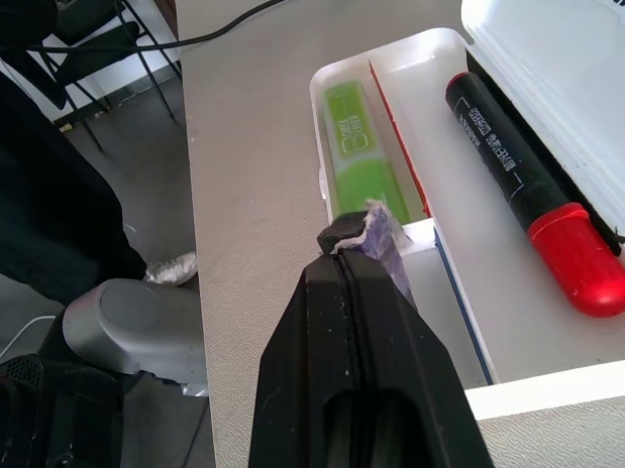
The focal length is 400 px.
Q: depth of the green marker at pixel 357,151
Round it. Don't use digits.
A: eighteen centimetres
Q: How far would I have to move to get from the red marker at pixel 534,191 to the green marker at pixel 357,151 in a straight line? Round it. Don't use digits.
A: eight centimetres
Q: Depth of the red marker at pixel 534,191 from the viewer? Round it. Don't use digits.
A: fourteen centimetres
Q: Tell me how far into the scene the spot at 274,296 sits, measured from the camera. Round it. Don't use digits.
A: nineteen centimetres
Q: Estimate the real-world distance between the spot at 424,40 and the spot at 274,296. Round it. Don't use digits.
A: seventeen centimetres
Q: What's the depth of the spot at 217,314 in this frame? Round it. Don't use digits.
A: twenty centimetres
Q: The spot at 3,250 vs the spot at 424,40: is the first one farther from the camera? Return a boolean.
A: true
Q: Tell which is farther away: the spot at 186,377 or the spot at 560,248.
A: the spot at 186,377
